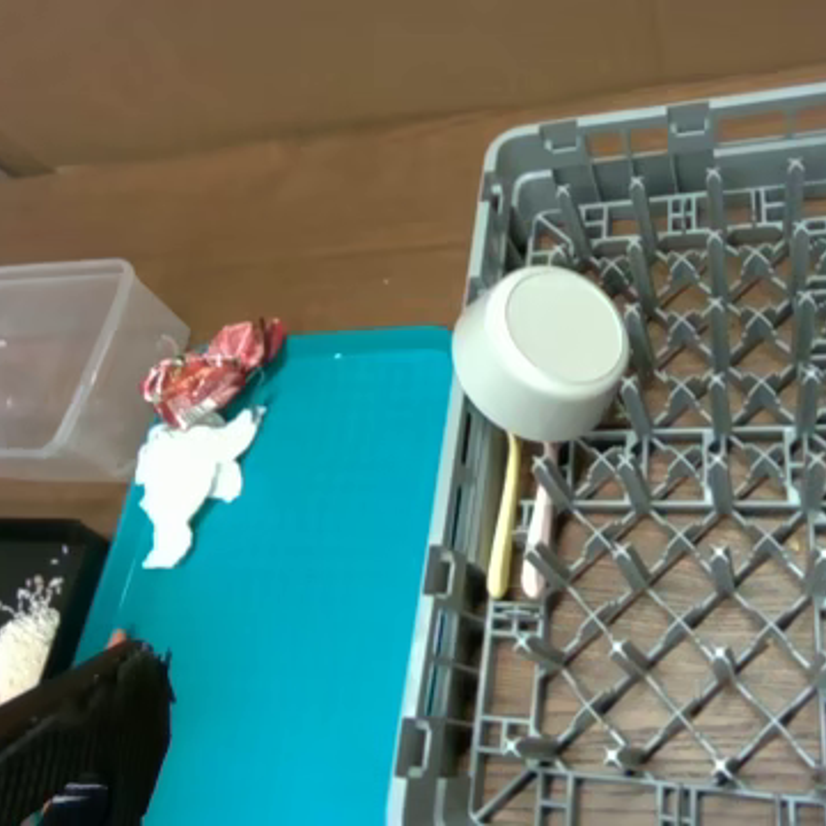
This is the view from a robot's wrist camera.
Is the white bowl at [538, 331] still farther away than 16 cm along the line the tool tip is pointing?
yes
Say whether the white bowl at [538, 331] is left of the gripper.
no
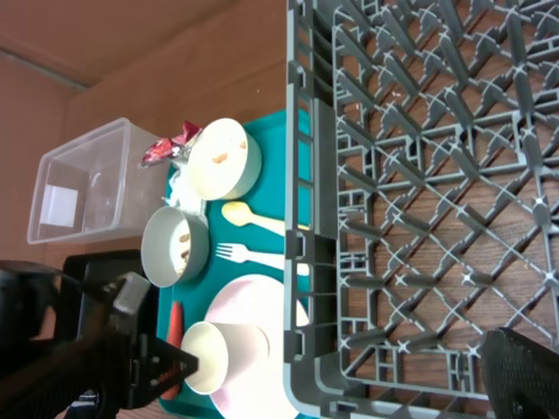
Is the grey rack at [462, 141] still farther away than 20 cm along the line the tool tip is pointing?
yes
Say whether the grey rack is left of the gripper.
no
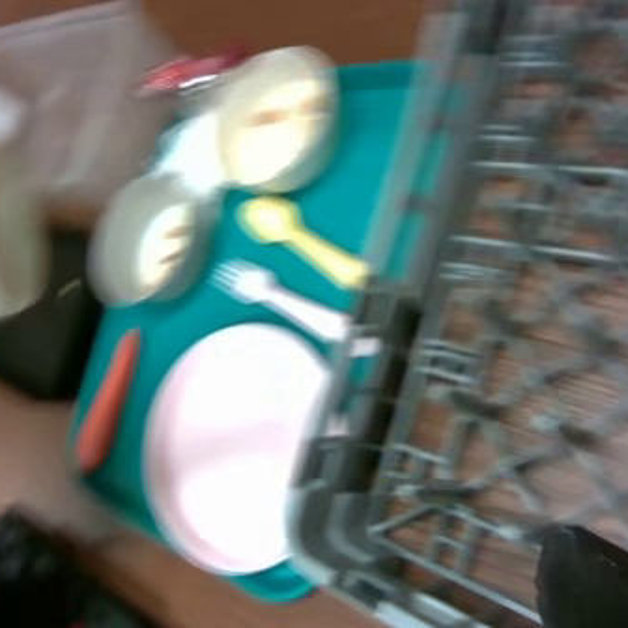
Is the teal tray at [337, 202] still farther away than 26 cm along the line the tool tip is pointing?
yes
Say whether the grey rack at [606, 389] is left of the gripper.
no
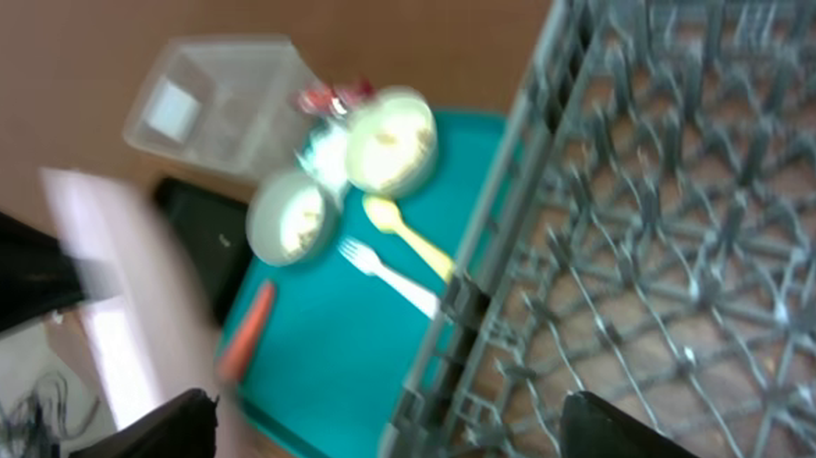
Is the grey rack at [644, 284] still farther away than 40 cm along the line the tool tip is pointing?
no
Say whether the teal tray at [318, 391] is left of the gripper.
yes
